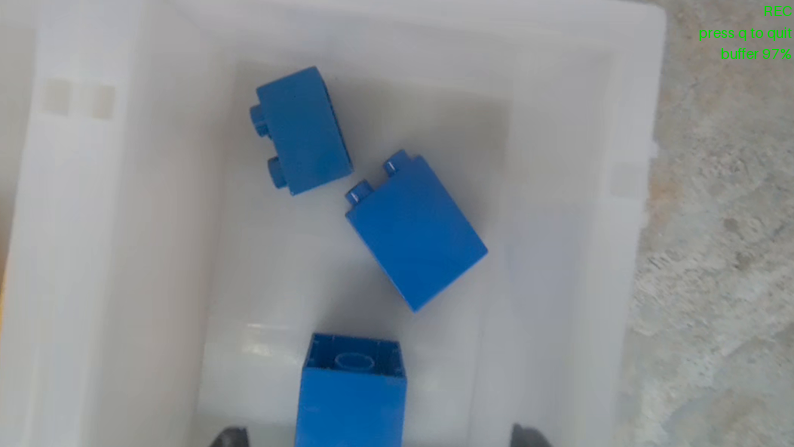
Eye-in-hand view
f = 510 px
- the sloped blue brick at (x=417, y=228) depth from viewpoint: 16.7 cm
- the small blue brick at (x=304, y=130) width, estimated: 2.0 cm
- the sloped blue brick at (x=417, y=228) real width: 3.1 cm
